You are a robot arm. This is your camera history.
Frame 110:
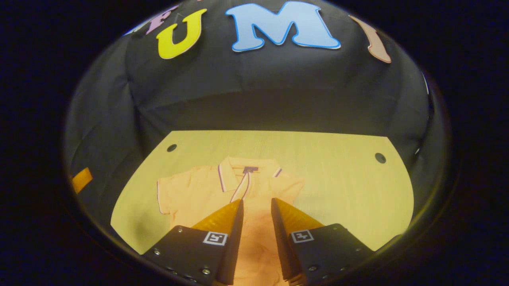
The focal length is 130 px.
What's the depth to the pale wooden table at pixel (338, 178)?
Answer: 30.4 cm
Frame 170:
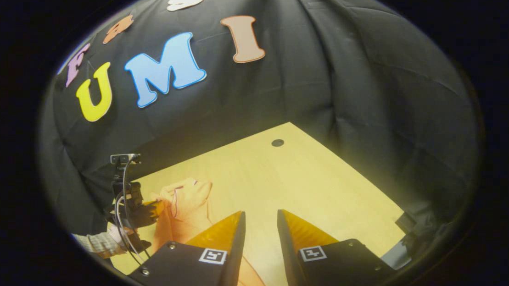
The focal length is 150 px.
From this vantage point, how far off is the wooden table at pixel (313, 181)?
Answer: 37.3 cm
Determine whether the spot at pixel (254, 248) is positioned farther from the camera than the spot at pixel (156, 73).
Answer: no
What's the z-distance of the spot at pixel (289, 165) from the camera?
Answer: 46.6 cm
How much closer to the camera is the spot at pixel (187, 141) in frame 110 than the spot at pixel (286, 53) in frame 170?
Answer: 7.9 cm
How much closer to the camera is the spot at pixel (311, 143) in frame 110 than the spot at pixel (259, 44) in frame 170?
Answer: 13.2 cm
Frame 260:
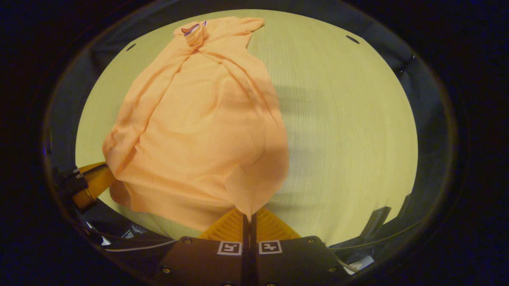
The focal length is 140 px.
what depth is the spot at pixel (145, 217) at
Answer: 13.7 cm
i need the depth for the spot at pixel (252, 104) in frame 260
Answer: 13.9 cm
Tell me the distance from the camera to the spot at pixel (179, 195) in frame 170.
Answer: 41.7 cm
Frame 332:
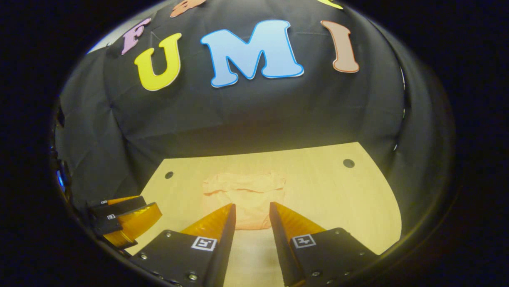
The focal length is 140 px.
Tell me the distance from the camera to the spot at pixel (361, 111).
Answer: 29.4 cm
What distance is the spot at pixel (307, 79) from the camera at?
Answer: 25.6 cm
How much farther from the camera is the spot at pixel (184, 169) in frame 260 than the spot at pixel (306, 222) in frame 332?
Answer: 4.2 cm
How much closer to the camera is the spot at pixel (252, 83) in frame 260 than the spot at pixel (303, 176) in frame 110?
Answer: 19.8 cm
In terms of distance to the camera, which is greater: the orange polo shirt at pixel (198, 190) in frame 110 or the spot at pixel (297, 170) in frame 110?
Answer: the spot at pixel (297, 170) in frame 110
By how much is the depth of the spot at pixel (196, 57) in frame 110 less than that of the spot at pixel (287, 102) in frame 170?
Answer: 37.6 cm
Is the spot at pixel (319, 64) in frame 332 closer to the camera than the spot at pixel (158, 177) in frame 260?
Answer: no
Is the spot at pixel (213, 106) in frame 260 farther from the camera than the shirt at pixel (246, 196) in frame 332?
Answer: no
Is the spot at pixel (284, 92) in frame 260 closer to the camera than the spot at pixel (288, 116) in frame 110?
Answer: yes
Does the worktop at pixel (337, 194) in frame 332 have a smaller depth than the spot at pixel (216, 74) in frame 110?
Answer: yes
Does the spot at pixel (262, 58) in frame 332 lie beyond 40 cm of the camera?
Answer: no
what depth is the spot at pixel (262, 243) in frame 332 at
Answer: 21.5 cm
